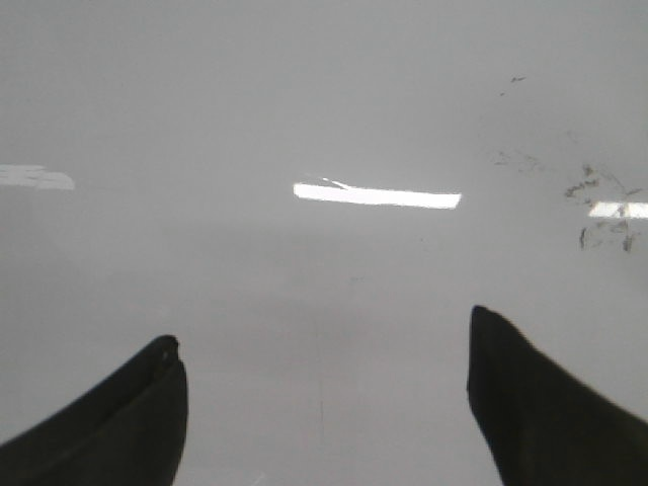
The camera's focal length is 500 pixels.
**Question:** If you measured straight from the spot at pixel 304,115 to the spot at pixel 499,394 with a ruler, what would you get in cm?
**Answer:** 28.2 cm

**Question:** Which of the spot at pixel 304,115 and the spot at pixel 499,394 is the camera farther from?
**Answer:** the spot at pixel 304,115

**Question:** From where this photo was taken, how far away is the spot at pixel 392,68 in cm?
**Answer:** 35.2 cm

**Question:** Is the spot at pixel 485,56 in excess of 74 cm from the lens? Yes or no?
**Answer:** no

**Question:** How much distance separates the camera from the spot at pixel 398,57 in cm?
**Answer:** 35.2 cm

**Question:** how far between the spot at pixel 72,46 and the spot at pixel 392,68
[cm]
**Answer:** 22.7 cm

